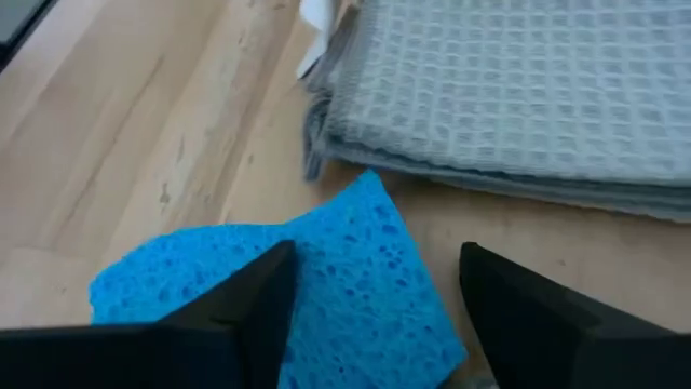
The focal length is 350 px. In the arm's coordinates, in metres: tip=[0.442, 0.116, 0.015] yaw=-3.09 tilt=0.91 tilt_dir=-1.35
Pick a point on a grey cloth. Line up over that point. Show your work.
Grey cloth: pixel (518, 97)
Going straight down, the gripper lands at: (382, 257)
Offset right in the picture ≈ 0.047 m
Offset up in the picture ≈ 0.045 m
Picture right, in the arm's axes = (cos(yaw), sin(yaw)) = (cos(-3.09), sin(-3.09)) = (-0.999, -0.052)
Picture up, in the arm's axes = (-sin(yaw), cos(yaw)) = (0.052, -0.999)
Move = offset right * picture right + offset up * picture up = 0.047 * (-0.999, -0.052) + 0.045 * (0.052, -0.999) = (-0.045, -0.047) m
New position = tip + move = (0.442, 0.116) + (-0.045, -0.047) = (0.397, 0.069) m
Length of the move = sqrt((-0.045)^2 + (-0.047)^2) = 0.065 m
Lined up before the move (within 0.02 m)? 0.065 >= 0.02, so no
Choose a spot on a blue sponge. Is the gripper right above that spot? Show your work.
Blue sponge: pixel (302, 286)
Going straight down, the gripper lands at: (382, 257)
Offset right in the picture ≈ -0.024 m
Offset up in the picture ≈ -0.009 m
Picture right, in the arm's axes = (cos(yaw), sin(yaw)) = (cos(-3.09), sin(-3.09)) = (-0.999, -0.052)
Picture up, in the arm's axes = (-sin(yaw), cos(yaw)) = (0.052, -0.999)
Move = offset right * picture right + offset up * picture up = -0.024 * (-0.999, -0.052) + (-0.009) * (0.052, -0.999) = (0.024, 0.010) m
New position = tip + move = (0.442, 0.116) + (0.024, 0.010) = (0.466, 0.126) m
Length of the move = sqrt(0.024^2 + 0.010^2) = 0.026 m
Lined up (within 0.02 m)? 0.026 >= 0.02, so no
